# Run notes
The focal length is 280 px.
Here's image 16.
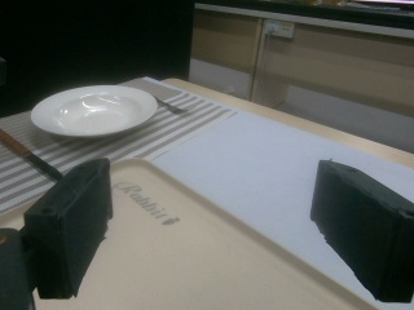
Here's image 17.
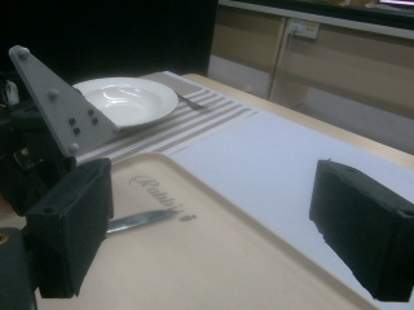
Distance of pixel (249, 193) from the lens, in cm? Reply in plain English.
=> 36.2 cm, roughly.
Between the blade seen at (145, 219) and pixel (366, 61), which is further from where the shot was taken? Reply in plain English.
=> That's pixel (366, 61).
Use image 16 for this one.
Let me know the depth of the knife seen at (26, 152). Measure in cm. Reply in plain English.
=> 39.7 cm, roughly.
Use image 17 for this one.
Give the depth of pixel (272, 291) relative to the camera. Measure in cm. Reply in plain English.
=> Maybe 25.0 cm.
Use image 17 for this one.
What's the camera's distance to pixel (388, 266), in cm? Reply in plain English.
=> Depth: 7.6 cm.
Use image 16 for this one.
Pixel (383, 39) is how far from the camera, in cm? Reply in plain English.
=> Maybe 127.6 cm.
